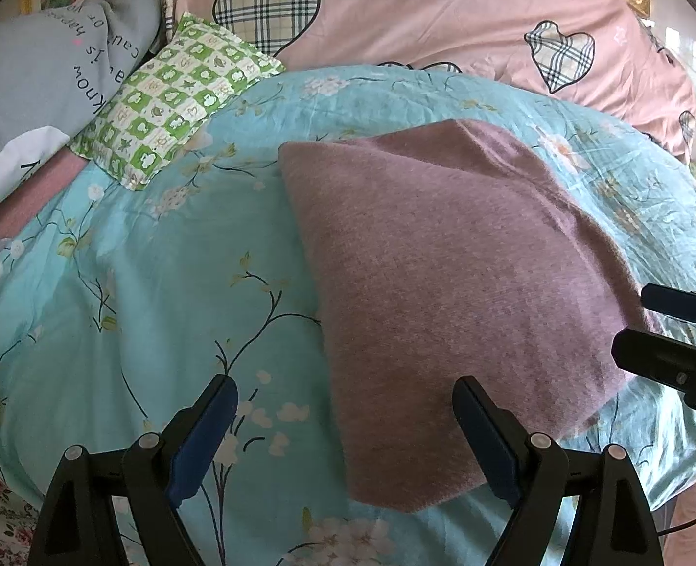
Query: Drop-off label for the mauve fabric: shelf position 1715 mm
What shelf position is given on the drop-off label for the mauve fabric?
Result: 1715 mm
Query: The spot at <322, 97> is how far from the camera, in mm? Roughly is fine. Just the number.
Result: 404
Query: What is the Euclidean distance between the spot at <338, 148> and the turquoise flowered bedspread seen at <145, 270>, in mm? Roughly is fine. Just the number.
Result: 199
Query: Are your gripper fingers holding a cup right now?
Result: No, they aren't.
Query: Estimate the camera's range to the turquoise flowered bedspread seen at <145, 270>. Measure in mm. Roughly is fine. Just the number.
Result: 225
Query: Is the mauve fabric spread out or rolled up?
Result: It is spread out fairly flat on the bed.
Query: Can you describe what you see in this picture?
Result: A mauve piece of fabric lies on a turquoise floral bedspread, with a green checked pillow and other bedding behind it and black gripper fingers at the edges of the view.
